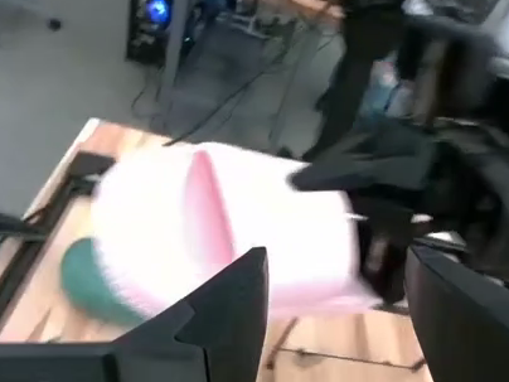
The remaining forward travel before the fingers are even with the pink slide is 9.4 cm.
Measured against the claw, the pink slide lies left.
